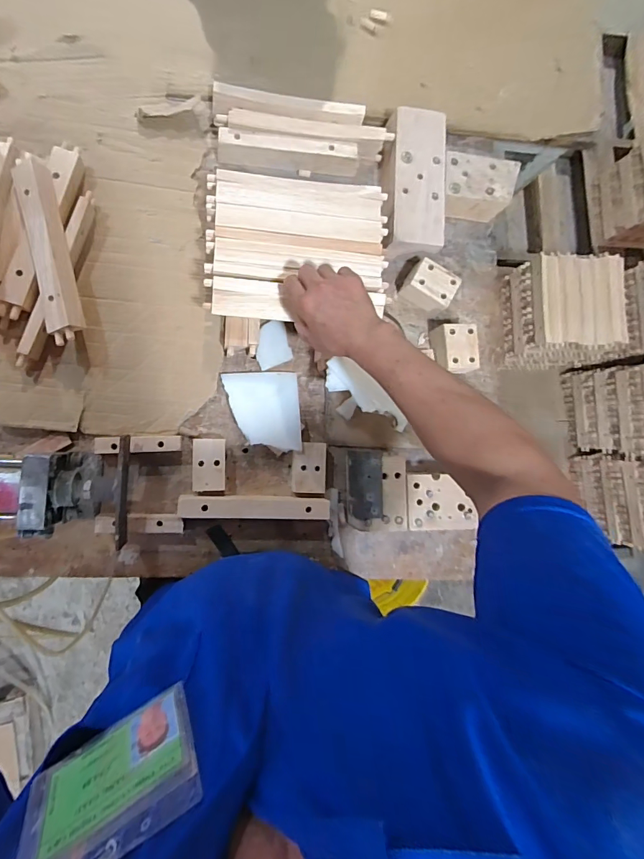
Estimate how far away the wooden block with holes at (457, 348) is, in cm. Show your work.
Endpoints: (455, 322), (455, 374)
True span ≈ 8.4 cm
Span in the image = 374 - 322 = 52 px
Focal length ≈ 420 px
Depth = focal length · true span / span in the image = 420 · 8.4 / 52 = 67.8 cm
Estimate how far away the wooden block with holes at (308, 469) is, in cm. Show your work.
Endpoints: (308, 442), (308, 496)
True span ≈ 8.3 cm
Span in the image = 496 - 442 = 54 px
Depth = focal length · true span / span in the image = 420 · 8.3 / 54 = 64.6 cm
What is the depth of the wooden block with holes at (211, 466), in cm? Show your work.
Endpoints: (209, 438), (208, 494)
True span ≈ 8.5 cm
Span in the image = √((209 - 208)² + (494 - 438)²) = 56 px
Depth = focal length · true span / span in the image = 420 · 8.5 / 56 = 63.8 cm
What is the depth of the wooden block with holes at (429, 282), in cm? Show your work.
Endpoints: (407, 274), (452, 300)
True span ≈ 8.7 cm
Span in the image = √((452 - 407)² + (300 - 274)²) = 52 px
Depth = focal length · true span / span in the image = 420 · 8.7 / 52 = 70.3 cm
